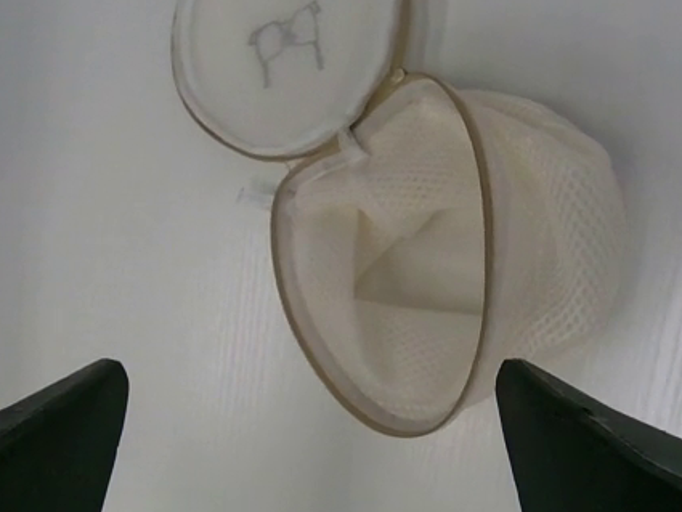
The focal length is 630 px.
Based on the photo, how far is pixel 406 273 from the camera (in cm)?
35.4

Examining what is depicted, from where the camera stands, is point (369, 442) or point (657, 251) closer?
point (657, 251)

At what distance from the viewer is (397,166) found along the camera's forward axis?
334 mm

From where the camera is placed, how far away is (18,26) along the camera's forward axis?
1.566ft

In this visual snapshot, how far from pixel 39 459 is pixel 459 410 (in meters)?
0.222

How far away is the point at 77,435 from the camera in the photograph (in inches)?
4.58

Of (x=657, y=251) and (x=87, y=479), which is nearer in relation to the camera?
(x=87, y=479)

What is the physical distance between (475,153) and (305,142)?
11.1 centimetres

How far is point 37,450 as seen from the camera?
10.0 cm

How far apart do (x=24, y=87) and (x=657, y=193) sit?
440 mm

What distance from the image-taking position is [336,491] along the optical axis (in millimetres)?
382

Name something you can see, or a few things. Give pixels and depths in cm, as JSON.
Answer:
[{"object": "open bag", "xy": [454, 275], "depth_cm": 34.4}]

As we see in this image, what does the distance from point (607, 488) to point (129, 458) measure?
421 mm

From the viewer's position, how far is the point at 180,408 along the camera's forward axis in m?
0.428

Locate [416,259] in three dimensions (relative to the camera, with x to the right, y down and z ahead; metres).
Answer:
(0.042, 0.002, 0.351)

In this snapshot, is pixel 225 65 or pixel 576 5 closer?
pixel 576 5

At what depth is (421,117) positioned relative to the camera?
1.111ft

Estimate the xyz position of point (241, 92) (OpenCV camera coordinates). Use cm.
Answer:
(-6.2, -10.1, 39.5)
